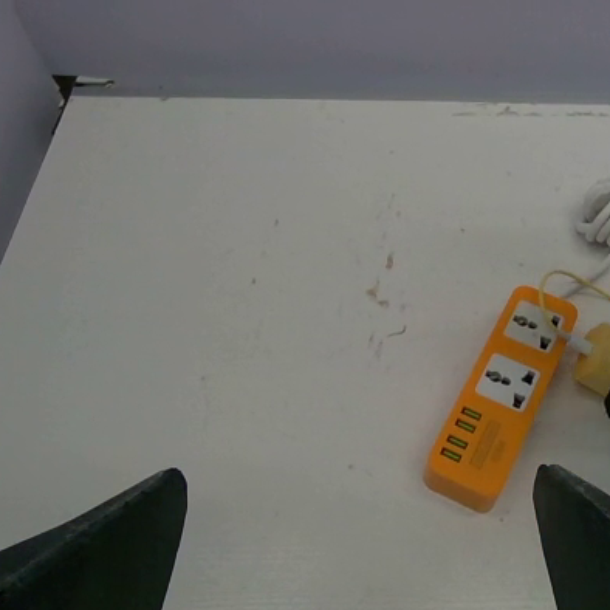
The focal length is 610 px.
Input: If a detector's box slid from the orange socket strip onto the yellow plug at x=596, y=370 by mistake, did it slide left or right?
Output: right
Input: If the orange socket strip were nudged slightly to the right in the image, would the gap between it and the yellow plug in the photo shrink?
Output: yes
